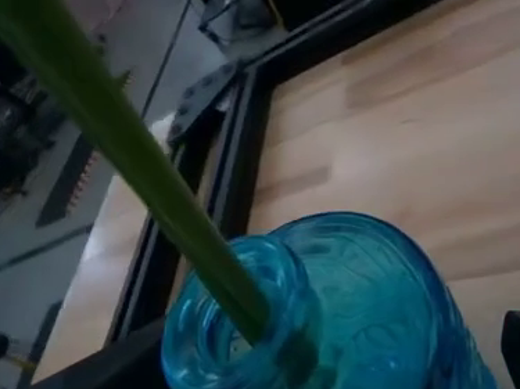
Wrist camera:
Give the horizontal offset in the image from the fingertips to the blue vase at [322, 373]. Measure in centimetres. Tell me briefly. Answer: From here, 0.8 centimeters left.
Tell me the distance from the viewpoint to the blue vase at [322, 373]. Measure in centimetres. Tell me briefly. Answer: Roughly 8.5 centimeters from the viewpoint.
